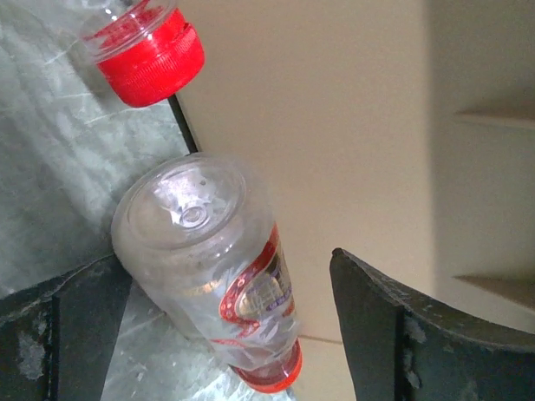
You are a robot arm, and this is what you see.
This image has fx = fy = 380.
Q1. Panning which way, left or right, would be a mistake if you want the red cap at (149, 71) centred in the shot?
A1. right

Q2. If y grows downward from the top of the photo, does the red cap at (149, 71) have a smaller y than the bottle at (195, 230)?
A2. yes

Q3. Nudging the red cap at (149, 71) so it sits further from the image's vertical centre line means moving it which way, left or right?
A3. left

